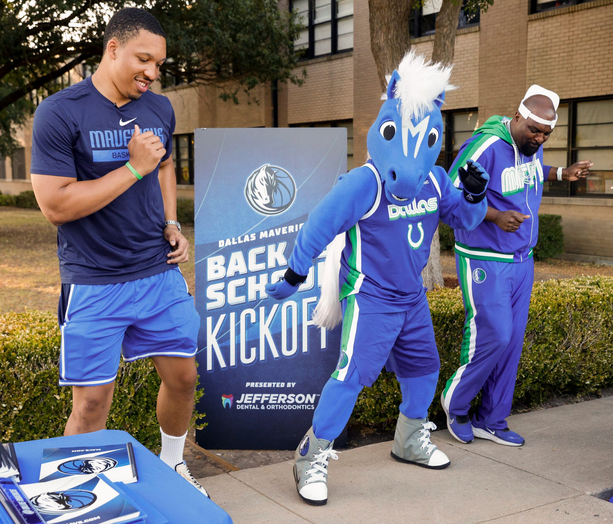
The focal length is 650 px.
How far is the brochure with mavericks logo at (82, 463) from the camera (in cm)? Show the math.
Opposite edges: (41, 463), (135, 463)
Physical size ~ 22.3 cm
Size in pixels = 135 - 41 = 94 px
Distance = focal length * physical size / size in pixels = 650 * 22.3 / 94 = 154.2 cm
